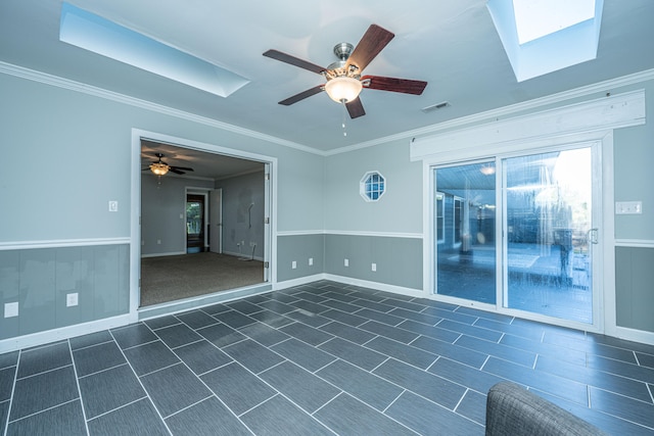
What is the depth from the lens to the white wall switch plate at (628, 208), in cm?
264.8
